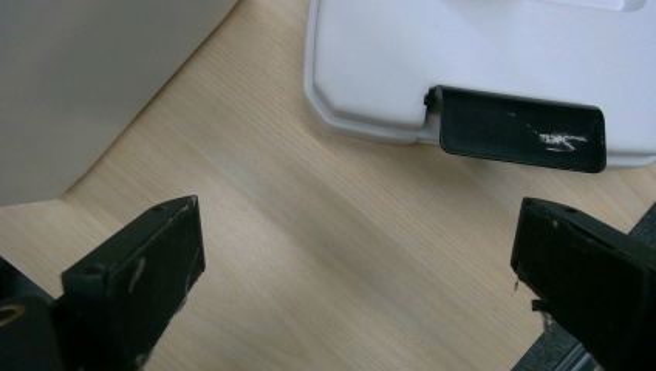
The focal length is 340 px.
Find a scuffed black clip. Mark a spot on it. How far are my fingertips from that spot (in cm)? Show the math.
Where the fingertips would meet: at (353, 211), depth ≈ 11.2 cm
Scuffed black clip: at (522, 138), depth ≈ 13.1 cm
Ahead = object depth - fingertip depth = 13.1 - 11.2 = 1.9 cm
Right of the fingertips ≈ 6.8 cm
Down from the fingertips ≈ -2.7 cm
Straight-line distance = sqrt(ahead^2 + right^2 + down^2) = sqrt(1.9^2 + 6.8^2 + (-2.7)^2) = 7.6 cm
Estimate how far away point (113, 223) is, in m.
0.177
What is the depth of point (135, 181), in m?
0.176
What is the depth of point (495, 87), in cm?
14.5
